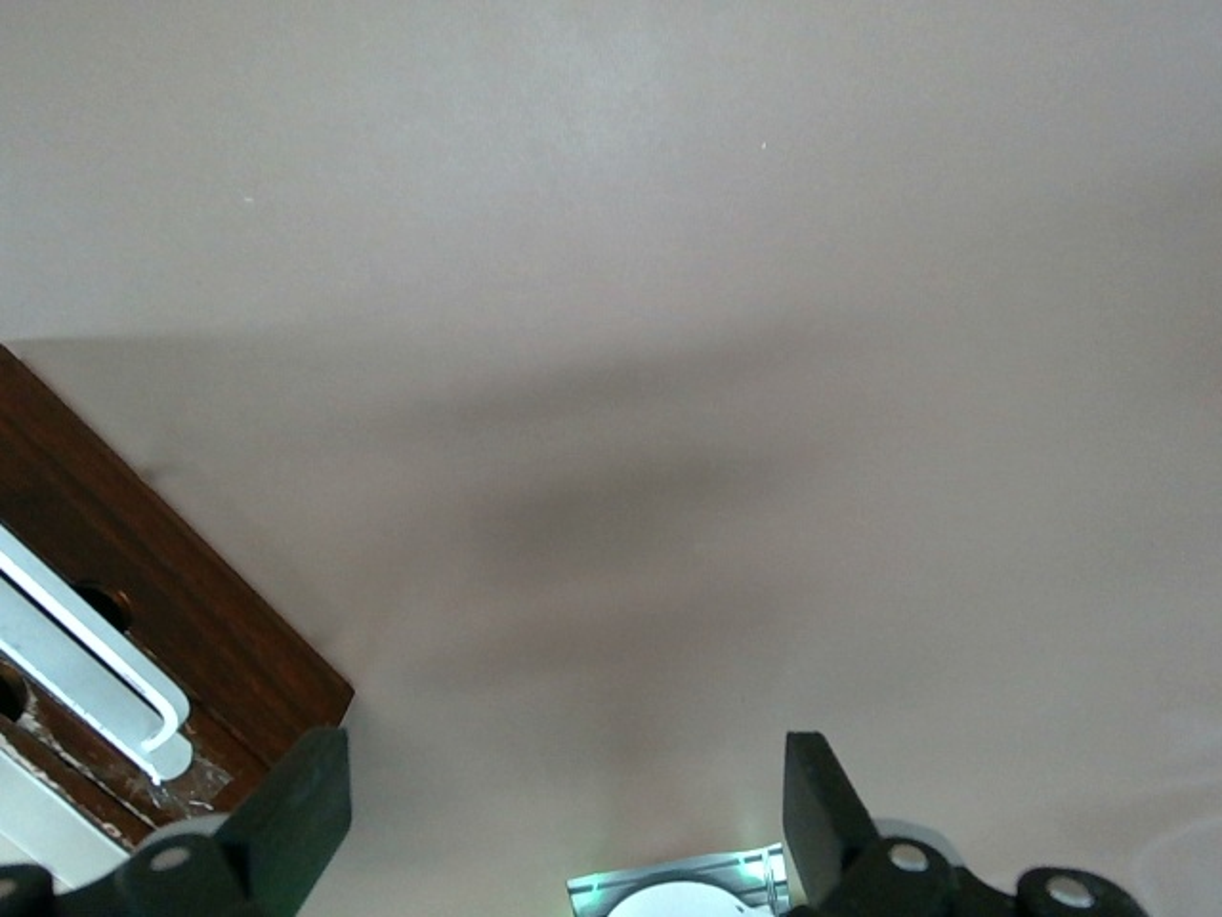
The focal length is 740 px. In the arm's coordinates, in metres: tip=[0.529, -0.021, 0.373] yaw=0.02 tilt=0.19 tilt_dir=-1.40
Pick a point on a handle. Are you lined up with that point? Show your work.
Handle: at (88, 661)
Where the gripper would land: (579, 355)
Gap right in the picture ≈ -0.269 m
Gap up in the picture ≈ -0.130 m
Picture right, in the arm's axes = (cos(yaw), sin(yaw)) = (cos(0.02), sin(0.02)) = (1.000, 0.020)
Picture up, in the arm's axes = (-sin(yaw), cos(yaw)) = (-0.020, 1.000)
Move = gap right × picture right + gap up × picture up = -0.269 × (1.000, 0.020) + (-0.130) × (-0.020, 1.000) = (-0.266, -0.135) m
New position = tip + move = (0.529, -0.021) + (-0.266, -0.135) = (0.263, -0.156) m
Distance to move = √((-0.266)² + (-0.135)²) = 0.298 m
Lined up (within 0.02 m)? 0.298 ≥ 0.02, so no
